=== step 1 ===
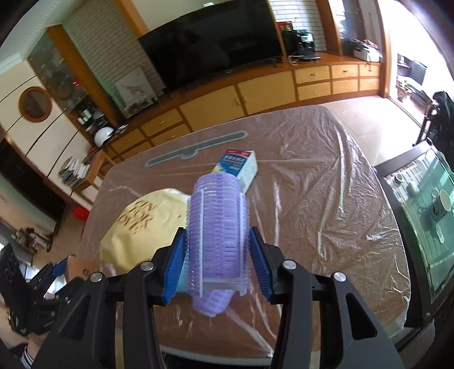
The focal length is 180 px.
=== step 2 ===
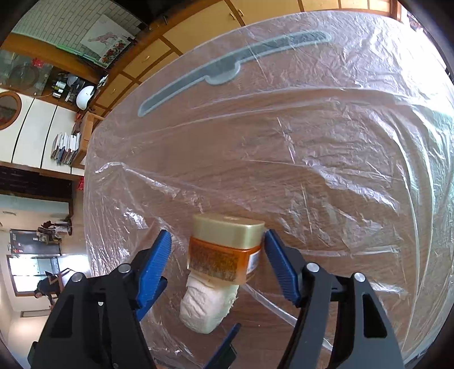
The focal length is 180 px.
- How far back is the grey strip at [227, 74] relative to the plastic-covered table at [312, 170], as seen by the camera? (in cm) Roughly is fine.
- About 4cm.
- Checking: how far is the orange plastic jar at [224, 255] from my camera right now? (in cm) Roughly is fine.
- Approximately 9cm.
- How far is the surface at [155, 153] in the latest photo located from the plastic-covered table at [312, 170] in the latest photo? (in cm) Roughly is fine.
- 16cm
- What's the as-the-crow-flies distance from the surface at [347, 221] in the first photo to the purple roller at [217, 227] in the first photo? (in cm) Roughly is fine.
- Around 19cm, point to point.
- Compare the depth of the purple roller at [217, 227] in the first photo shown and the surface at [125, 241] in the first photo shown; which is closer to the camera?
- The purple roller at [217, 227] in the first photo shown is nearer.
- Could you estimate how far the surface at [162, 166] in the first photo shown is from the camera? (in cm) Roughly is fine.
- Its depth is about 39cm.
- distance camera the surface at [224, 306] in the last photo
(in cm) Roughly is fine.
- 9cm.
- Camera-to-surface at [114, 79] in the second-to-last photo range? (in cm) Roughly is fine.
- About 149cm.
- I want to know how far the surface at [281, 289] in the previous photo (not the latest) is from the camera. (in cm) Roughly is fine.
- Approximately 6cm.
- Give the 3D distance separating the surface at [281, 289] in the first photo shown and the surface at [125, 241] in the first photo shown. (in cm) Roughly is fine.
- Just about 16cm.
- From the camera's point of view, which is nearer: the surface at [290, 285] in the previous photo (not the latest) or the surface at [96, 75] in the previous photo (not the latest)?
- The nearer one is the surface at [290, 285] in the previous photo (not the latest).
